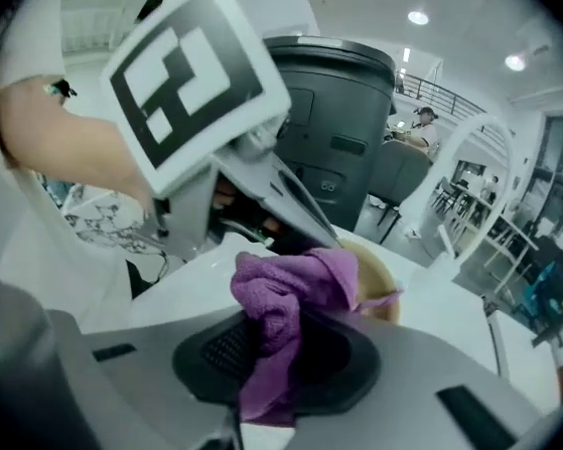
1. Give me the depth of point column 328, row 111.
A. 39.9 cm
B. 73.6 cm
A.
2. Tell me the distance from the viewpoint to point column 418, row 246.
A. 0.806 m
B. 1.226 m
B.
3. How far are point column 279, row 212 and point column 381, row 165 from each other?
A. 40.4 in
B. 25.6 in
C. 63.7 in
A.
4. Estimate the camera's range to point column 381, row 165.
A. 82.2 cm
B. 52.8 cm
A.
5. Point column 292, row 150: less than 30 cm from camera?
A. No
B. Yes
A.
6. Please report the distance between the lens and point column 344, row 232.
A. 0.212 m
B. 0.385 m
B.
